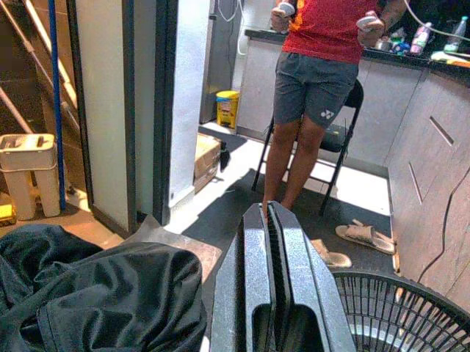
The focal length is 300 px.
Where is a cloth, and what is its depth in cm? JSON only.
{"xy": [313, 86], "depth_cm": 121.5}
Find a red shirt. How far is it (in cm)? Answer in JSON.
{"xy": [324, 28], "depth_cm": 110.4}
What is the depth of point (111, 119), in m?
1.000
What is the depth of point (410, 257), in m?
1.177
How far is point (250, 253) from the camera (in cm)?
7.9
